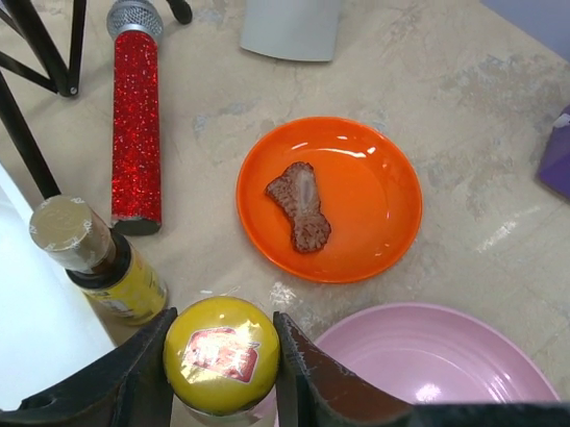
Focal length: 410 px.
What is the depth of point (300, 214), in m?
0.330
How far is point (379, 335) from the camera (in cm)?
30.2
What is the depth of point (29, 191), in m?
0.353
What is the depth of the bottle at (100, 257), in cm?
21.7
